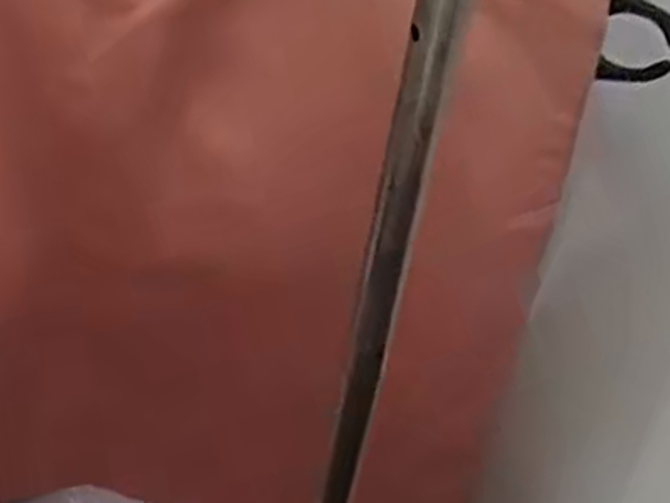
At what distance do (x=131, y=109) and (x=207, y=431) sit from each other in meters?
0.320

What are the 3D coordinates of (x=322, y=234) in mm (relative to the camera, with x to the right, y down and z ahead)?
(-9, -11, 676)

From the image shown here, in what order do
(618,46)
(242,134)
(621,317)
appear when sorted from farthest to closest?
1. (621,317)
2. (242,134)
3. (618,46)

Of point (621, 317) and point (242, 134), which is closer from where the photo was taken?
point (242, 134)

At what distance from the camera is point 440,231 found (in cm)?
64.0

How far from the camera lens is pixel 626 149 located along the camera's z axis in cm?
81.1

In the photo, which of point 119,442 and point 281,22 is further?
point 119,442

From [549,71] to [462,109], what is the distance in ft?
0.152

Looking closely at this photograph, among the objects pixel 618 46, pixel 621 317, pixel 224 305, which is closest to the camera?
pixel 618 46

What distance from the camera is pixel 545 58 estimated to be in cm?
55.4

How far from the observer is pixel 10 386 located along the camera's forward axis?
0.808 m

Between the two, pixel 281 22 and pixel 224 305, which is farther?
pixel 224 305

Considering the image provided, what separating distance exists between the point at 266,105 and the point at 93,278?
0.184 metres

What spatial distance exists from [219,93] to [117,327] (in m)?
0.219

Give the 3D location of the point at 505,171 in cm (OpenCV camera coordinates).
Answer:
(9.2, -4.5, 60.7)

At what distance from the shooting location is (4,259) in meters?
0.686

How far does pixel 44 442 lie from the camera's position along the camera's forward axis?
2.819ft

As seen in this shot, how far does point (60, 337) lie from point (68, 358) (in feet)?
0.081

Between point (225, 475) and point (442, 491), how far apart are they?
17.2 cm

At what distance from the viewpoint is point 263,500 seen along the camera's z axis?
0.885 m

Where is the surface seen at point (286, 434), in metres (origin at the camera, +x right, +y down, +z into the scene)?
(-0.039, 0.140, 0.830)

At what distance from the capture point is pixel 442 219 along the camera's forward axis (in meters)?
0.633

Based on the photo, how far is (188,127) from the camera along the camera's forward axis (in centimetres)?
61.5
